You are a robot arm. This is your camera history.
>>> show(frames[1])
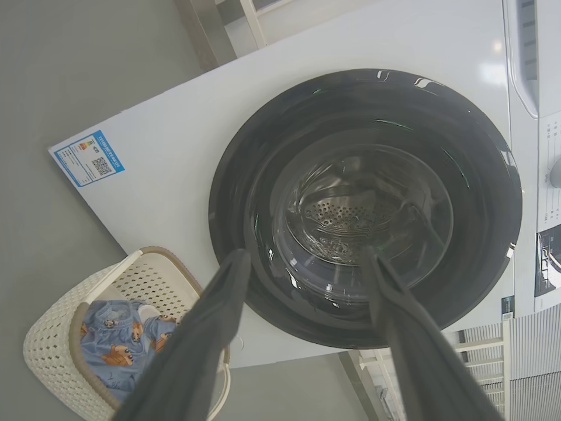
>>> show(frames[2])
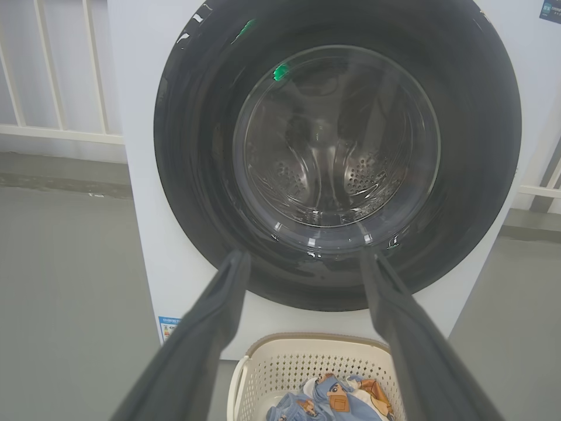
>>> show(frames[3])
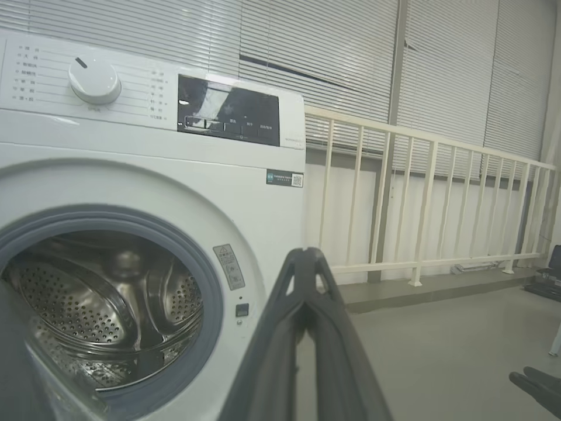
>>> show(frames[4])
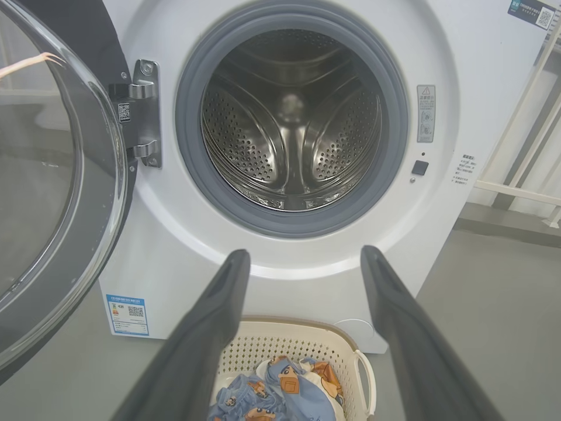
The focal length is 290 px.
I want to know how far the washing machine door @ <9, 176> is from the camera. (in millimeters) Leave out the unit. 269
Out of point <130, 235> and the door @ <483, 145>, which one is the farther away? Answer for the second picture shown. point <130, 235>
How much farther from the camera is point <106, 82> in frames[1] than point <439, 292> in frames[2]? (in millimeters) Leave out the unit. 201
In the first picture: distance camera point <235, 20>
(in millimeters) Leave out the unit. 1225
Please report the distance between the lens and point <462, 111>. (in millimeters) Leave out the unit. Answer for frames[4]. 384
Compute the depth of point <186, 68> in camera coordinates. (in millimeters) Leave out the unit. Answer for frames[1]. 1065
